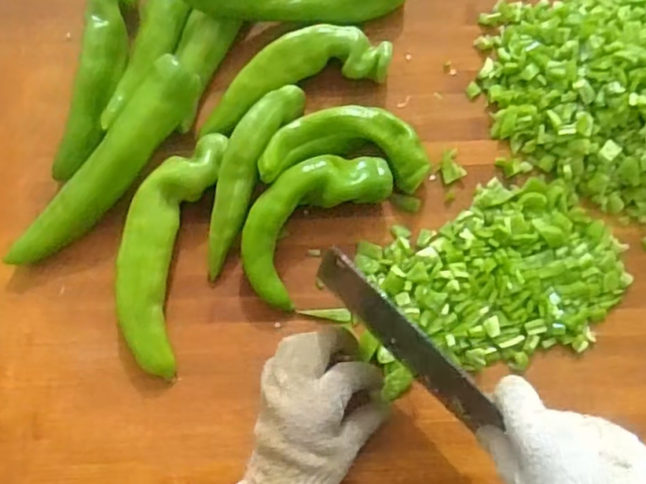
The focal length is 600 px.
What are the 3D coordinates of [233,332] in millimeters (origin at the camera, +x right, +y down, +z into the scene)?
(-75, 76, 497)

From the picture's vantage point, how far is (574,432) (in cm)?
35.2

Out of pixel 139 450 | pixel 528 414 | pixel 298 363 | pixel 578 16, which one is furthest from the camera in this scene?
pixel 578 16

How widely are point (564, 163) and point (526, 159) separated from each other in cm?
3.2

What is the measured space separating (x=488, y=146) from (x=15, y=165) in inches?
16.20

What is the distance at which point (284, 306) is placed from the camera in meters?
0.49

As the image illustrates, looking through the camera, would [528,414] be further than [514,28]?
No

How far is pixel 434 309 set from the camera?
19.13 inches

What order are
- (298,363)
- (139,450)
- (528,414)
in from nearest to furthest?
(528,414)
(298,363)
(139,450)

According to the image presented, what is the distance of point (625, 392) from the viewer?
49.4 cm

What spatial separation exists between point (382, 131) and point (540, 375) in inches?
9.39

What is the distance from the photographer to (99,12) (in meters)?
0.51

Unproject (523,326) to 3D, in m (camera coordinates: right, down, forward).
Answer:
(0.164, 0.070, 0.492)

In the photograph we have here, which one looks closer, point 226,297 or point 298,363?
point 298,363

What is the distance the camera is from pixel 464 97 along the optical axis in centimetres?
54.5

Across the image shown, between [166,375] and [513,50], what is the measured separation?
0.40 meters

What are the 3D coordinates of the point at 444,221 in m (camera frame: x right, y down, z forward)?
(0.104, -0.016, 0.522)

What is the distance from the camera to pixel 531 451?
1.149ft

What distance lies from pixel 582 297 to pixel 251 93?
0.32 metres

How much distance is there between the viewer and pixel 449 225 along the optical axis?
1.685 feet

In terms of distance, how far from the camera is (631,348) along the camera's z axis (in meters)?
0.50

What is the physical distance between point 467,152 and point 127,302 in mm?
313

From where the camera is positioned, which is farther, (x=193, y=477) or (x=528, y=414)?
(x=193, y=477)
